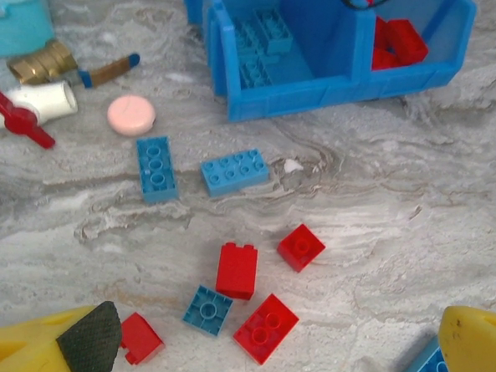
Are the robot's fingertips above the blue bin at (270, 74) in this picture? No
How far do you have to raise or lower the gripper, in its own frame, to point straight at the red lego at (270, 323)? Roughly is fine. Down 14 centimetres
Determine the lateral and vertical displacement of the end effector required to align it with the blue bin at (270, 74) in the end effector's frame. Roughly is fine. Left 1 centimetre, then up 4 centimetres
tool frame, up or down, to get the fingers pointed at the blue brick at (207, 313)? Down
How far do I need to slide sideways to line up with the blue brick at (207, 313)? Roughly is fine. Left 6 centimetres
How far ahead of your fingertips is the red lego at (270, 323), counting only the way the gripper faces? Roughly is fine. 13 centimetres
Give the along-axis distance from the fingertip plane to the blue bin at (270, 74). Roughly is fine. 39 centimetres
